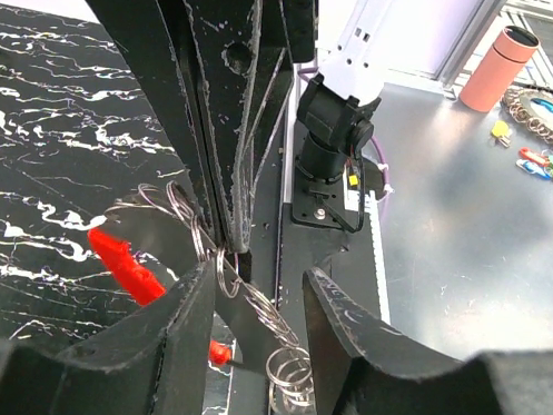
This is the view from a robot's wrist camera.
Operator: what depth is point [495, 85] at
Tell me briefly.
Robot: The distance between the lens and point [495, 85] is 75.3 cm.
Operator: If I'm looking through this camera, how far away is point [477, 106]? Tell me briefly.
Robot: The distance from the camera to point [477, 106] is 79.0 cm.
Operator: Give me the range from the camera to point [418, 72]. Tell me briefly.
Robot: In camera coordinates, point [418, 72] has a depth of 82.8 cm.
